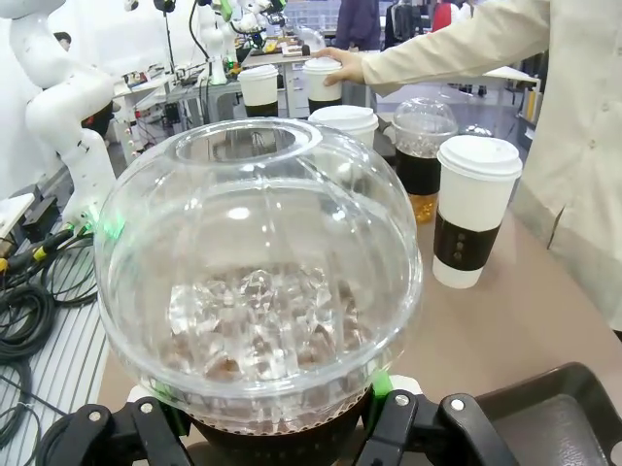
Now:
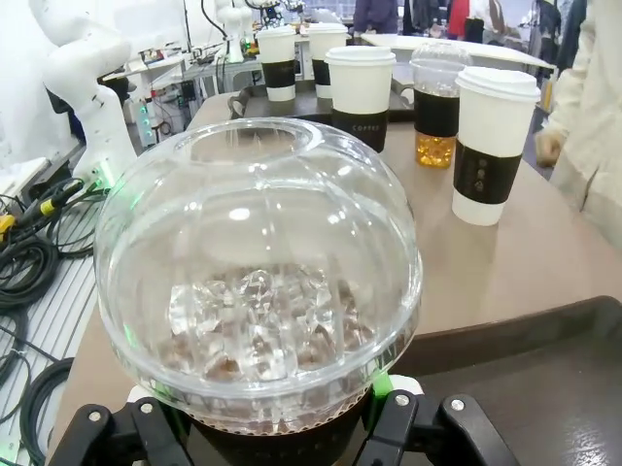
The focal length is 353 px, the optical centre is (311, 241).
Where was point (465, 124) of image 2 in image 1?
[444, 199]
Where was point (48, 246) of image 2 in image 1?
[43, 294]
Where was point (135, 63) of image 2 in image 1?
[119, 86]
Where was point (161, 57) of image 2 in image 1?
[145, 80]
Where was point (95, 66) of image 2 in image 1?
[79, 110]
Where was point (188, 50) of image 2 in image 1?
[171, 71]
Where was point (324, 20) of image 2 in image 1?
[307, 40]
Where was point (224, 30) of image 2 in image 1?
[206, 51]
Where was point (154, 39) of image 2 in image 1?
[137, 62]
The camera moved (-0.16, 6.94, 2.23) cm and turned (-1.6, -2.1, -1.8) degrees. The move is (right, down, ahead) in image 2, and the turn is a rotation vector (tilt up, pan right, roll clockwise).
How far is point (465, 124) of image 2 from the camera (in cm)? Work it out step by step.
Same point in image 1: (444, 199)
Lens distortion: too large to triangulate
Estimated depth ~ 32.1 cm
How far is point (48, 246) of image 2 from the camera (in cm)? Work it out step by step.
Same point in image 1: (43, 294)
Lens distortion: too large to triangulate
Estimated depth ~ 58.6 cm
